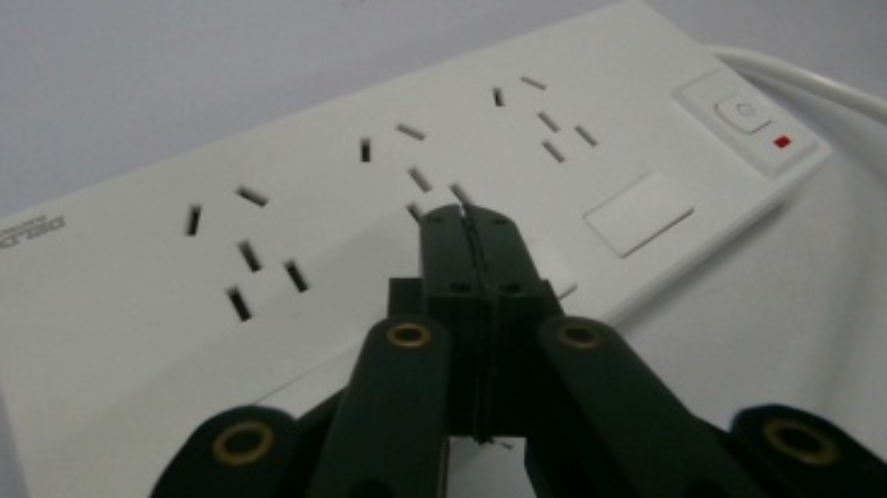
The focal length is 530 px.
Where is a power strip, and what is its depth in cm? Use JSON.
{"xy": [175, 288], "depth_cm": 10.5}
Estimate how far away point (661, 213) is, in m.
0.133
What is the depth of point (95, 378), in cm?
9.4
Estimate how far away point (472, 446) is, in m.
0.107
